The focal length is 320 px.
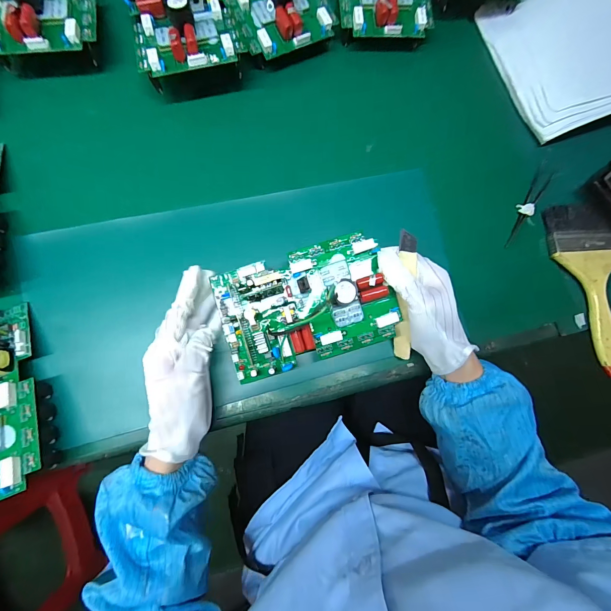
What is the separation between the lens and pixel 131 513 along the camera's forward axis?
0.855 ft

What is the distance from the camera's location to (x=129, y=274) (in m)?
0.37

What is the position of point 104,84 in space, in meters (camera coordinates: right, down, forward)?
(-0.253, -0.278, 0.398)

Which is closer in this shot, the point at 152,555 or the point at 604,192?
the point at 152,555

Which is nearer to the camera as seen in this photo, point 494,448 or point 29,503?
point 494,448

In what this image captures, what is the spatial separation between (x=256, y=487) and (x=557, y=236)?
534 mm

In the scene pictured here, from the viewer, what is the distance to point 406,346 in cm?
34.3

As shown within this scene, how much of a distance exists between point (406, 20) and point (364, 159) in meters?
0.17

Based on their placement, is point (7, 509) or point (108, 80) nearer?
point (108, 80)

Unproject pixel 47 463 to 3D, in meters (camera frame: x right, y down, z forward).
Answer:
(-0.237, 0.145, 0.289)

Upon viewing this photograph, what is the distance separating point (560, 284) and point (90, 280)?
565 mm

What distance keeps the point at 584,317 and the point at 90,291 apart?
58.8 cm

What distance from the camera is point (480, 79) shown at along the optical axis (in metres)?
0.45

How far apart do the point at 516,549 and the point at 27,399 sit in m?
0.47

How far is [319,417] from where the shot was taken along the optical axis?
516 millimetres

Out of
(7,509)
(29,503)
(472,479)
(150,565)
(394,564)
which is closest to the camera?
(394,564)

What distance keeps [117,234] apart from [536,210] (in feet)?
1.69

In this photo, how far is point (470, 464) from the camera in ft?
1.09

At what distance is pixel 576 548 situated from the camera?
25.7cm

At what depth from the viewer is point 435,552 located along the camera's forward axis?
23.4 cm

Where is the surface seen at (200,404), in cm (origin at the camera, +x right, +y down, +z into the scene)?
(-9.4, 8.8, 28.0)

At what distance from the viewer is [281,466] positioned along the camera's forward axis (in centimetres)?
49.2

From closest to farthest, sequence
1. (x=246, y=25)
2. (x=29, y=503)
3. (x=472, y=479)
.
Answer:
(x=472, y=479) → (x=246, y=25) → (x=29, y=503)
